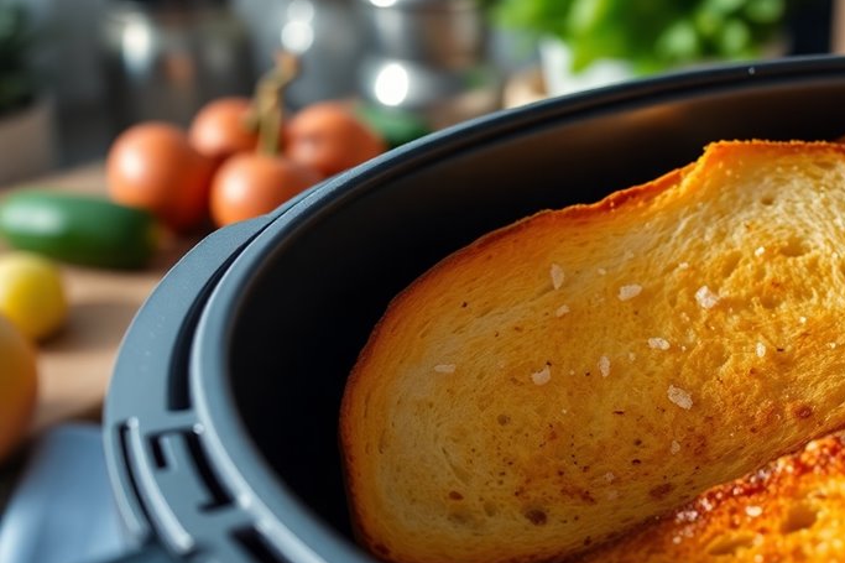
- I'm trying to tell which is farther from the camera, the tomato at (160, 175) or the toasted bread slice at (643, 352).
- the tomato
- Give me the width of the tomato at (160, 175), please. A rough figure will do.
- approx. 0.06m
